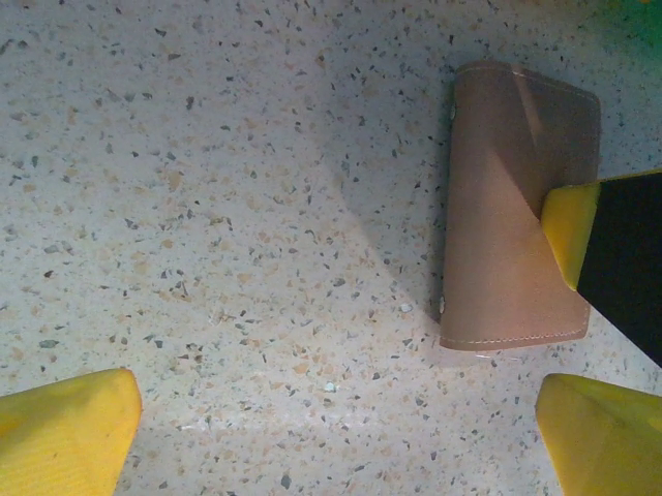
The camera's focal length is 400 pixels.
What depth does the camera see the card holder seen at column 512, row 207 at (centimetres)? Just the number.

15.2

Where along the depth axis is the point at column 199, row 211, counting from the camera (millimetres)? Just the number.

128

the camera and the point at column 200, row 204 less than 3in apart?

No

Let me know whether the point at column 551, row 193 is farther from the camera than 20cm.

No

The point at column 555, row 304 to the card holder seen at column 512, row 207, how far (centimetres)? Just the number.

4.6

